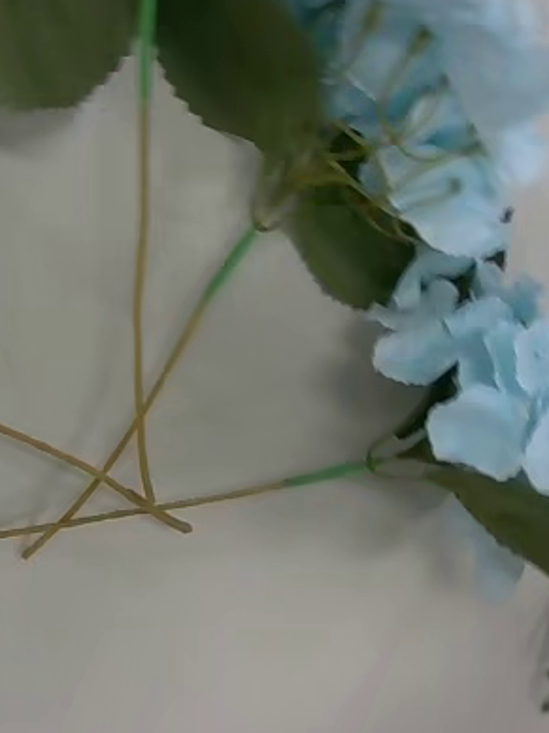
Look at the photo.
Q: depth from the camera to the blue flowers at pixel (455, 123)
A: approx. 0.261 m
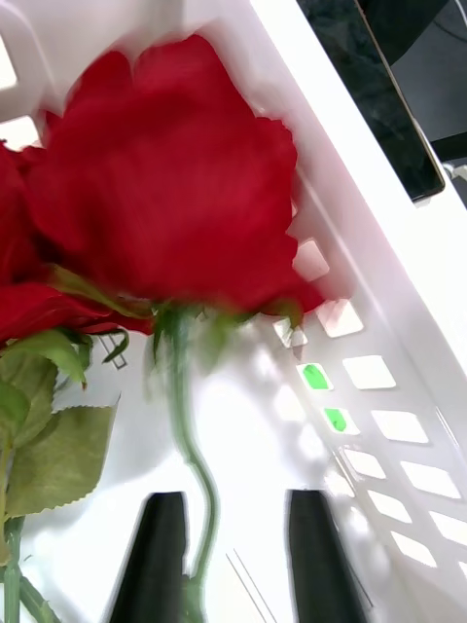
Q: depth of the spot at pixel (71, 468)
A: approx. 0.139 m
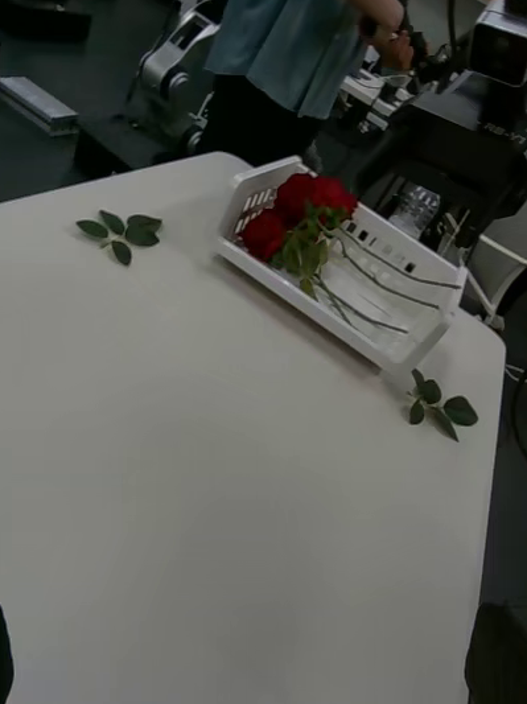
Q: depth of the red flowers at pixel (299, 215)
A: approx. 0.816 m
